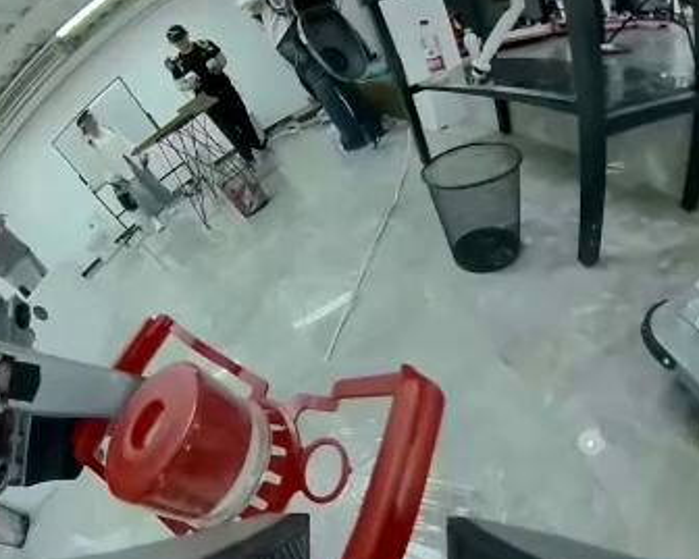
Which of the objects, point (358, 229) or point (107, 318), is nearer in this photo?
point (358, 229)

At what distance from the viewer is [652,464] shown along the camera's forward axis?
0.31m

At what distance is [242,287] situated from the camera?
4.364 ft

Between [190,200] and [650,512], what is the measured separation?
167.69 inches

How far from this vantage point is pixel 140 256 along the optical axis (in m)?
2.98

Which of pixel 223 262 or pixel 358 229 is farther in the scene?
pixel 223 262

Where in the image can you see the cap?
(177, 439)

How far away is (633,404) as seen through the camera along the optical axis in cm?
39.9

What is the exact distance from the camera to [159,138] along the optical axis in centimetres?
188.3

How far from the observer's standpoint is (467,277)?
31.93 inches

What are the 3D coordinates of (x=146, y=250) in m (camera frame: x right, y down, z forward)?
(-2.055, -0.374, 3.030)

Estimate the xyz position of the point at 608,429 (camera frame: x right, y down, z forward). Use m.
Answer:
(0.446, 0.233, 0.392)

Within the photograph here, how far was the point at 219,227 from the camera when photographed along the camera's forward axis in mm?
2165

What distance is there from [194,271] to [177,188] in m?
2.82

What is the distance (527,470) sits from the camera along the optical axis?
0.41 metres

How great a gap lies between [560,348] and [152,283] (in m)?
2.37

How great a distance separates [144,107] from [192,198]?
1.47 metres

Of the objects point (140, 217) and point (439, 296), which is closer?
point (439, 296)
